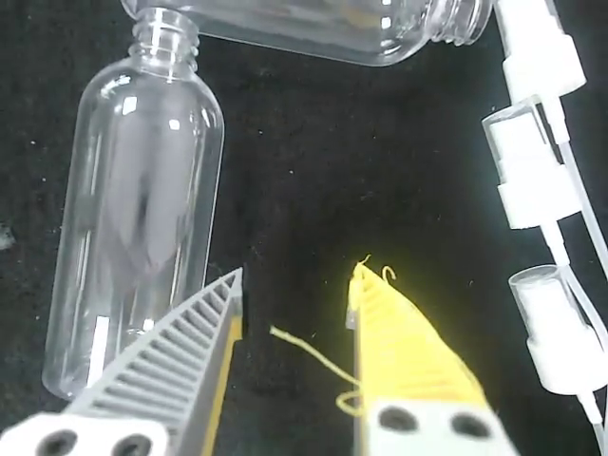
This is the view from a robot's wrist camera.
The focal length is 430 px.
- Can you tell how far the spot at pixel (390, 218) is from the camera?
- 16.0 centimetres.
- Which is nearest the camera out of the spot at pixel (162, 273) and the spot at pixel (160, 398)?
- The spot at pixel (160, 398).
- Say the depth of the spot at pixel (100, 253).
- 12.3 centimetres.
- is the spot at pixel (188, 112) further away than 30 centimetres from cam
- No.
- What is the direct line distance between the spot at pixel (572, 133) and the spot at pixel (162, 273)?
- 15.8 centimetres.
